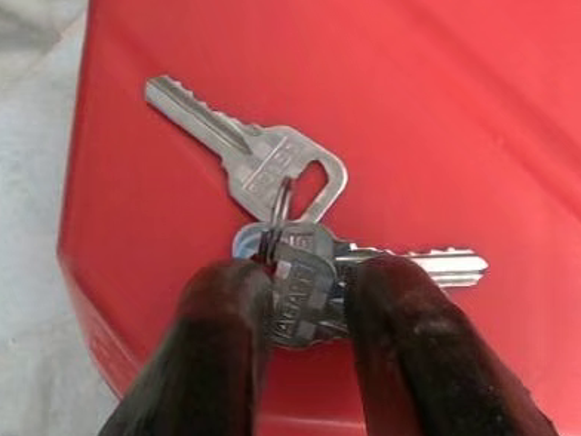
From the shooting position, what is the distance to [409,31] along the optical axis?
0.130 metres

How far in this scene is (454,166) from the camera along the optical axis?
12.2 cm

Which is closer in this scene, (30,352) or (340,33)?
(340,33)

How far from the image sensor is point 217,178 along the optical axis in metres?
0.126

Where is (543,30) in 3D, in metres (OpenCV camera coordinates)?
(0.053, -0.040, 0.127)

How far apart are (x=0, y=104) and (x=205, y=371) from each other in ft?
2.116

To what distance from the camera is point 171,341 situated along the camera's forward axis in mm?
68

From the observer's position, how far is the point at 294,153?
0.125 meters

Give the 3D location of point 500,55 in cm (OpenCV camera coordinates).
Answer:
(4.4, -3.4, 12.6)

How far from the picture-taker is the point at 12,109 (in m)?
0.618

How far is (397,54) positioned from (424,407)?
0.285 feet

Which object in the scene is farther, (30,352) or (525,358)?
(30,352)

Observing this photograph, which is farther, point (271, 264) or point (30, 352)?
point (30, 352)

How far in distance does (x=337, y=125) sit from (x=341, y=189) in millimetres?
14

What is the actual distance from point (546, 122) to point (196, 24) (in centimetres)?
7.9

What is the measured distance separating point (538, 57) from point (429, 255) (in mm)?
49

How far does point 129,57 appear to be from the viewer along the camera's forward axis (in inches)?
5.25

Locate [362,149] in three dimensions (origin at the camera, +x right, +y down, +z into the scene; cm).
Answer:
(1.5, -1.4, 12.4)

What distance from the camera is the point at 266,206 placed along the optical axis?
12.2 cm

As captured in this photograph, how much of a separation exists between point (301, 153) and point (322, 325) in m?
0.037

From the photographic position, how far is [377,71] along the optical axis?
128mm
